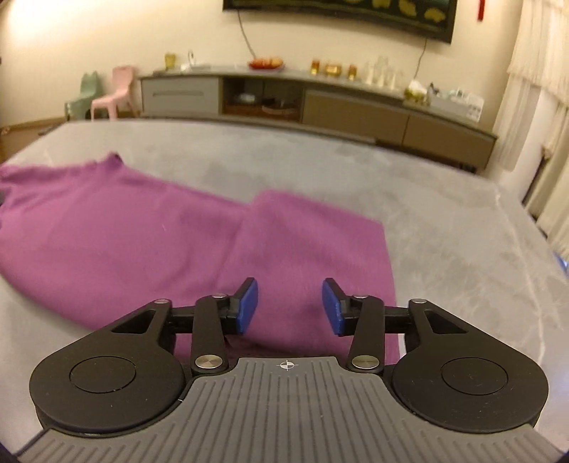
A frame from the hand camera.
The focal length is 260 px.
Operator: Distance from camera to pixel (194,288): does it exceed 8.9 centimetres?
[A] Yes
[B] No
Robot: A
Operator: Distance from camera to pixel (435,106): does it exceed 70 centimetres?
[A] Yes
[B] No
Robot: A
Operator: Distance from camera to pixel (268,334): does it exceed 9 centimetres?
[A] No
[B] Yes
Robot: B
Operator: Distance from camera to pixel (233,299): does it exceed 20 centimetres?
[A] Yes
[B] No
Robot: B
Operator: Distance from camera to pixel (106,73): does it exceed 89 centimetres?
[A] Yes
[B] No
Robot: A
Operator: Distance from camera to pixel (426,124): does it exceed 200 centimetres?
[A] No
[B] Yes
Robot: A
